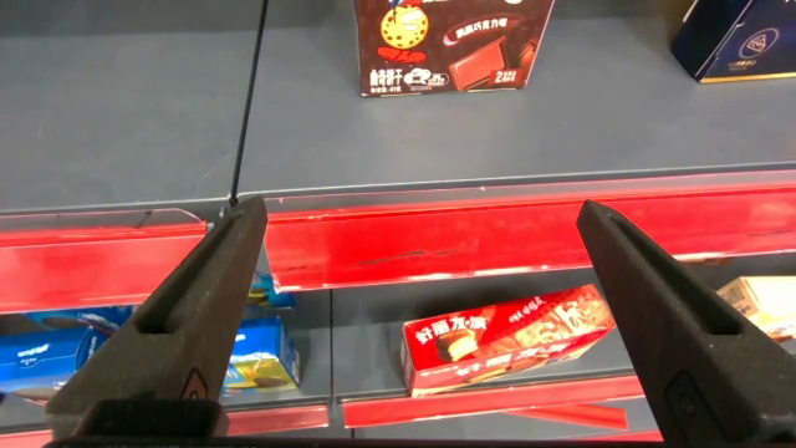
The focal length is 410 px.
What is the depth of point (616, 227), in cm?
10.7
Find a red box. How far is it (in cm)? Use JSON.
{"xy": [468, 346], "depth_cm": 44.1}
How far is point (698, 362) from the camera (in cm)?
7.4
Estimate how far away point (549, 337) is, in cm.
44.8
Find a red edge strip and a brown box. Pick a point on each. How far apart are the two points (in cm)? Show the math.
Red edge strip: at (368, 412), depth: about 50.6 cm
Brown box: at (440, 45), depth: about 19.2 cm
Gap across the image: about 32.7 cm
Depth gap = 50.6 - 19.2 = 31.4 cm
Total distance = sqrt(gap across the image^2 + depth gap^2) = sqrt(32.7^2 + 31.4^2) = 45.3 cm
